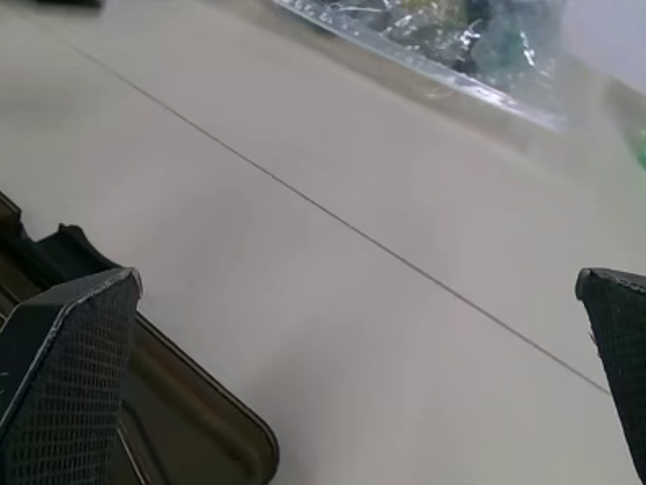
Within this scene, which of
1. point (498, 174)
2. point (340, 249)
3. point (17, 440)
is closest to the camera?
point (17, 440)

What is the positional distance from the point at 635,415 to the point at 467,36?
373mm

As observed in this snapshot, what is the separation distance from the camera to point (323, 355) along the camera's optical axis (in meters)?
0.24

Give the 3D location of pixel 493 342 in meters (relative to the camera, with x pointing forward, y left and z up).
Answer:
(0.286, -0.074, -0.044)

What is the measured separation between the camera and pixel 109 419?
0.09 meters

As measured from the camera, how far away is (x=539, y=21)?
1.423 feet

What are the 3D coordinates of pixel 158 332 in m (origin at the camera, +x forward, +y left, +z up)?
(0.217, 0.056, -0.031)

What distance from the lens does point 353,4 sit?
16.54 inches

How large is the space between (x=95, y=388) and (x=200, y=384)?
0.13 meters

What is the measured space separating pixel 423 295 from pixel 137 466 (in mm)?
155

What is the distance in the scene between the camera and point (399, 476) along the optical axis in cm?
21.4

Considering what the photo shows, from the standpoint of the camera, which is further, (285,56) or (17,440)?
(285,56)

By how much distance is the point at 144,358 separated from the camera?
20.7cm

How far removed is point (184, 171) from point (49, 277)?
9.5 centimetres

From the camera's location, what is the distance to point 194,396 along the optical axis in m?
0.20

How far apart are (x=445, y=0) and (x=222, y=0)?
0.15 meters

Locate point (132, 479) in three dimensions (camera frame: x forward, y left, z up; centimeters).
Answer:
(17.8, 5.4, -6.8)

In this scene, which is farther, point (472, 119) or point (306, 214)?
point (472, 119)

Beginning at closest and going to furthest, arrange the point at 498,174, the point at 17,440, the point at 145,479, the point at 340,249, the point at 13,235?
the point at 17,440 → the point at 145,479 → the point at 13,235 → the point at 340,249 → the point at 498,174

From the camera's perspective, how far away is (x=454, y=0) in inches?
16.71

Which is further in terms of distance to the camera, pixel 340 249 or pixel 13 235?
pixel 340 249

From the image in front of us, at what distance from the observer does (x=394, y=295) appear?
28.5 centimetres

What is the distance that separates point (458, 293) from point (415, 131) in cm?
14.9
